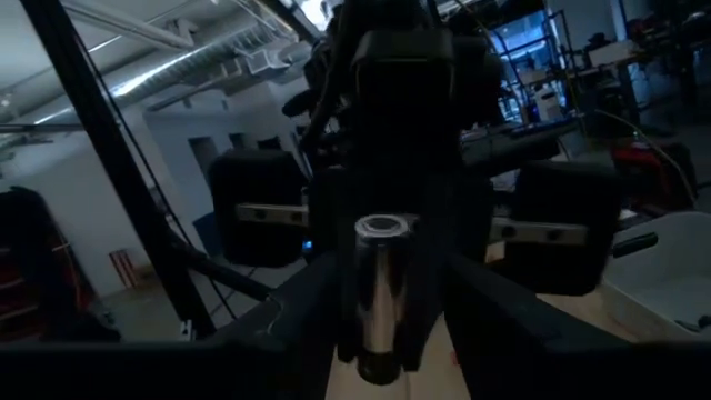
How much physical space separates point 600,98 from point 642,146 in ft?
5.723

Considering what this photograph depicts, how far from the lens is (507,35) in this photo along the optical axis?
415.7 centimetres

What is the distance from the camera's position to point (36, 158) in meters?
4.062

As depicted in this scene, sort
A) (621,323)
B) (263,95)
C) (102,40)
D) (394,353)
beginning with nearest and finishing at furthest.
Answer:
(394,353)
(621,323)
(102,40)
(263,95)

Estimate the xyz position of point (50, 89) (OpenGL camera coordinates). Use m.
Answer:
(-3.128, 1.147, -3.601)

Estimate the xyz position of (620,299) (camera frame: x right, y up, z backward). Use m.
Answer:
(0.273, -0.101, -0.370)

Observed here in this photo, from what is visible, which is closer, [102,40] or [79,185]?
[102,40]

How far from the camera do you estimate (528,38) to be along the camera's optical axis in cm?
416.1

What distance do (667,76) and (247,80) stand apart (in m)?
4.932

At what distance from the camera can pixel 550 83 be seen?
3947 mm

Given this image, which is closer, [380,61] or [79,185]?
[380,61]

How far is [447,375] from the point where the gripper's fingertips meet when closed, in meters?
0.374

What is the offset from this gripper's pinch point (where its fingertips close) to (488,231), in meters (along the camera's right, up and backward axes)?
(0.047, 0.006, -0.049)

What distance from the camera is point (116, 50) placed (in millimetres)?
3495

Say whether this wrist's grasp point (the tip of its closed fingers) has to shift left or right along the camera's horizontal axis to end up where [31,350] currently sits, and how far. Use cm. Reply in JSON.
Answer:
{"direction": "left", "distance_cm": 4.1}

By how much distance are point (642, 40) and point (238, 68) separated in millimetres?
4612

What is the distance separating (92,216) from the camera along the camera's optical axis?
163.75 inches

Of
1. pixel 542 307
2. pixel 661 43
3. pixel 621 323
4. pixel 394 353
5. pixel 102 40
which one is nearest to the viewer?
pixel 542 307

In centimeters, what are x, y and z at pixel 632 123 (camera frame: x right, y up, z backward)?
(278.1, 79.7, -360.2)

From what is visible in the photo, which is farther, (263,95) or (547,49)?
(263,95)

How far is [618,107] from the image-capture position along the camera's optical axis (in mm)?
3792

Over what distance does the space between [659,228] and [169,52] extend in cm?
444.4

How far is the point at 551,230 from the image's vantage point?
0.158 meters

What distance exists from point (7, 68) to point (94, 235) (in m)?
1.855

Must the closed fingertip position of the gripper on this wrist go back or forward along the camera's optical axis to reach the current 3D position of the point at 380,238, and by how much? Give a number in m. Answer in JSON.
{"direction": "back", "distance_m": 0.025}

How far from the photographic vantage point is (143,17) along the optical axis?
126.56 inches

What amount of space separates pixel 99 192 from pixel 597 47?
589.5 cm
